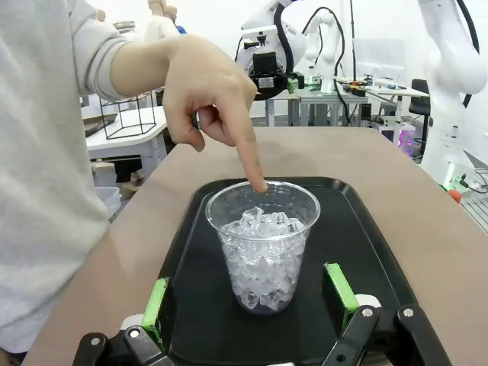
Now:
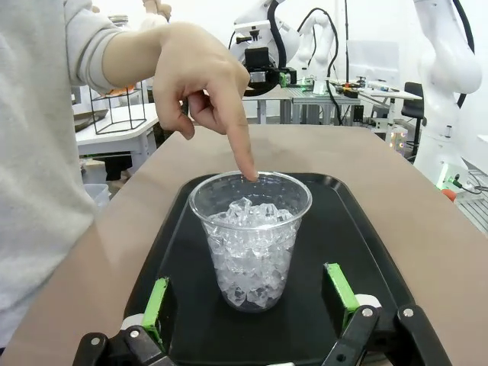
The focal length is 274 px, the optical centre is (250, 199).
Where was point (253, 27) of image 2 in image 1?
[260, 33]
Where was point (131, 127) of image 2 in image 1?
[142, 132]
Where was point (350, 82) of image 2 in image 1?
[357, 80]
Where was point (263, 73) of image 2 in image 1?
[271, 79]
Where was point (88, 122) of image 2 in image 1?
[98, 126]
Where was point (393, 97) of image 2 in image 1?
[400, 95]
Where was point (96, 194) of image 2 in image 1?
[107, 197]
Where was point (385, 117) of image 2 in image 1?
[393, 114]
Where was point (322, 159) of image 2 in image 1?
[331, 162]
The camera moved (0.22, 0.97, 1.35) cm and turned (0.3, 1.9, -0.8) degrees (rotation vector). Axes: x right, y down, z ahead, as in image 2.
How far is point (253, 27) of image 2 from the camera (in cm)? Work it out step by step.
In image 1: (260, 33)
Lens distortion: too large to triangulate
Depth ≈ 49.3 cm
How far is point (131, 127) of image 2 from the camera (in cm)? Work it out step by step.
In image 1: (142, 132)
Lens distortion: too large to triangulate
Depth ≈ 76.0 cm
